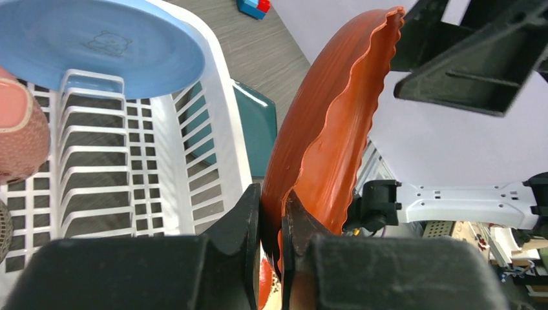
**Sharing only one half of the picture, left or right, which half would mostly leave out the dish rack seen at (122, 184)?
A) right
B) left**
A

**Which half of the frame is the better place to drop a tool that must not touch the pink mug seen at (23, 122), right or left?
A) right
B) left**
A

